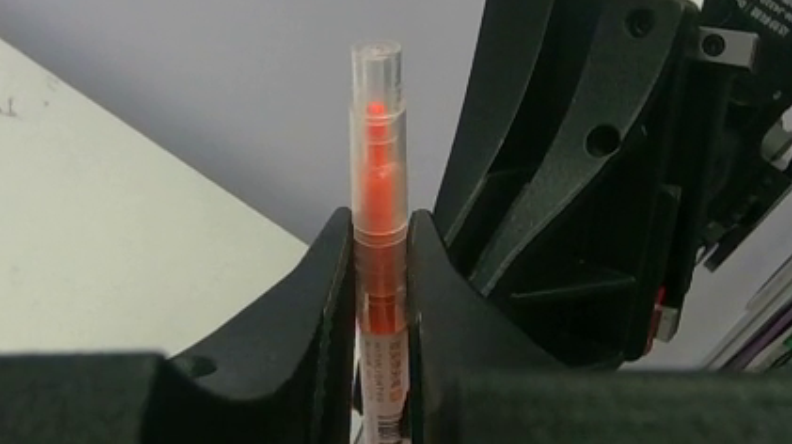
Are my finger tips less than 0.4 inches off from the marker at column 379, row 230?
no
